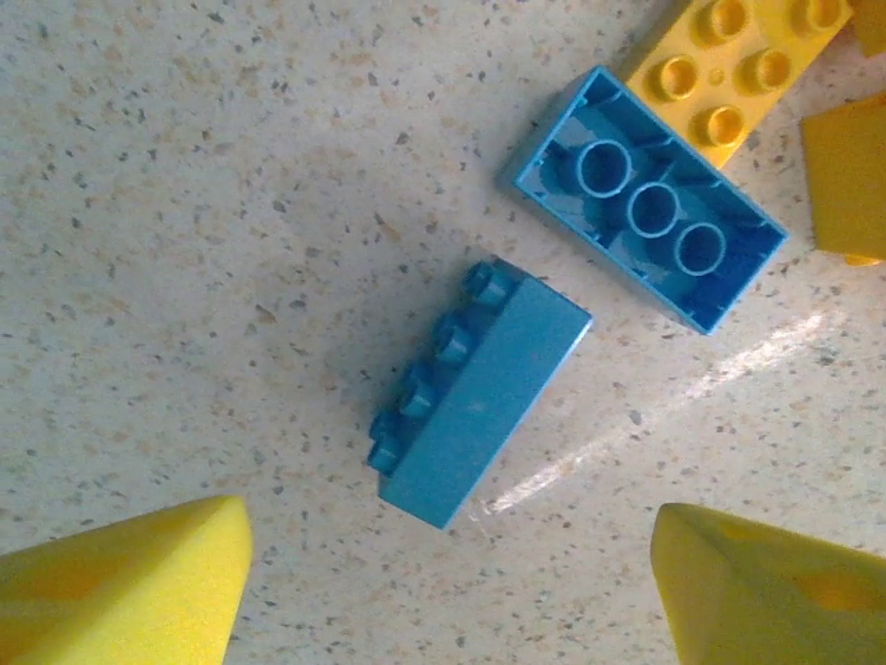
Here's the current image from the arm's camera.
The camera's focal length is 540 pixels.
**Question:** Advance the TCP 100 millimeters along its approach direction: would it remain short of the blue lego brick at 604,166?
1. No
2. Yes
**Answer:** 1

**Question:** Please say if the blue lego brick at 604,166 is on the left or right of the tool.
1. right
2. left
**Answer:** 1

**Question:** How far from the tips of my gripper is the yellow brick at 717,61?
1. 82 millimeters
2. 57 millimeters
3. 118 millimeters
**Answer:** 3

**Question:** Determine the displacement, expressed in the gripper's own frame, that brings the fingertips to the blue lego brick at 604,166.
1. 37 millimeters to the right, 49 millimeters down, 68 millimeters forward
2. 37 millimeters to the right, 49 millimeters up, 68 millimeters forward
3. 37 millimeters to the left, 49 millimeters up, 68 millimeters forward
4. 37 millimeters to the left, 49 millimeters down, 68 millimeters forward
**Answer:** 2

